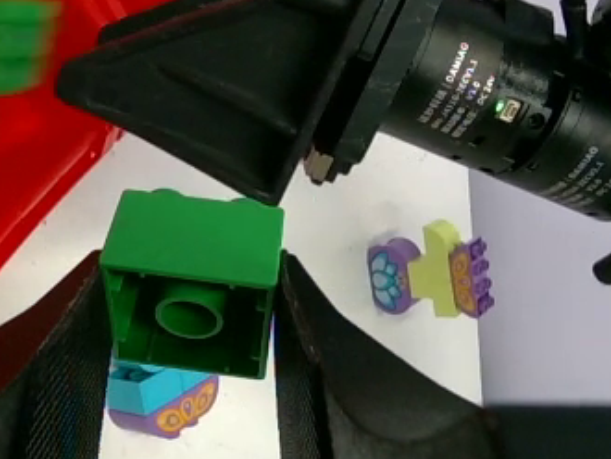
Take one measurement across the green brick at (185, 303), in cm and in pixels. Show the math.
Real size ~ 3.3 cm
Edge pixels: (178, 367), (198, 198)
Size in the image = sqrt((198 - 178)**2 + (367 - 198)**2) = 170 px
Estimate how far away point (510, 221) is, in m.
0.843
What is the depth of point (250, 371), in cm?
13.6
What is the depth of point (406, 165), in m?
0.727
